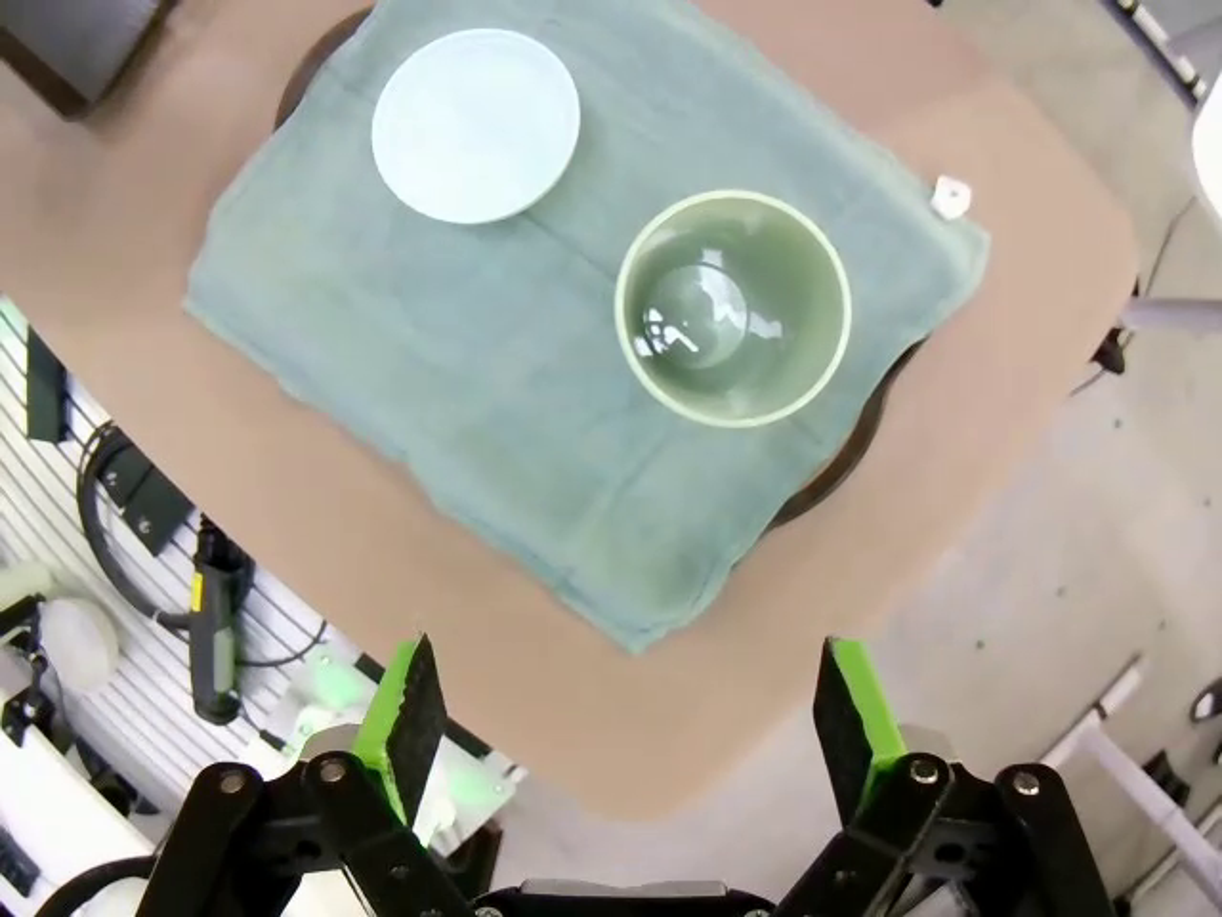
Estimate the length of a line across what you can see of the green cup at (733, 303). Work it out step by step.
Actual size ≈ 8.8 cm
Edge pixels: (733, 191), (733, 426)
Size in the image = 426 − 191 = 235 px
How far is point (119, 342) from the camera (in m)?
0.418
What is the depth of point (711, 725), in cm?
46.6
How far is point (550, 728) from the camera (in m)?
0.471
